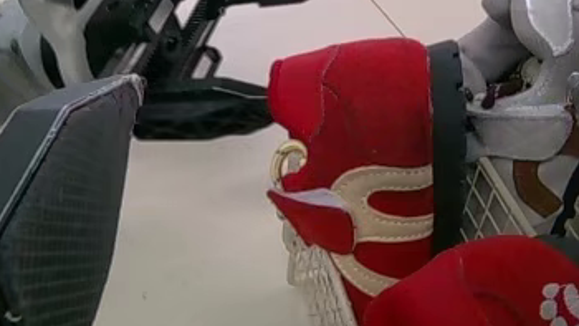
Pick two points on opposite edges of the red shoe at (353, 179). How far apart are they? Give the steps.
True span ≈ 6.5 cm
Opposite edges: (280, 179), (462, 179)
Span in the image = 462 - 280 = 182 px
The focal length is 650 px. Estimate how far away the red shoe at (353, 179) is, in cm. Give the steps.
Depth = focal length · true span / span in the image = 650 · 6.5 / 182 = 23.2 cm
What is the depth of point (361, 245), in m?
0.226
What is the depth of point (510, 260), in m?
0.179
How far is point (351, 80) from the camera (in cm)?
21.9
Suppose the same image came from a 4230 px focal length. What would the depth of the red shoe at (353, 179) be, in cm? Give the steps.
Depth = focal length · true span / span in the image = 4230 · 6.5 / 182 = 151.1 cm
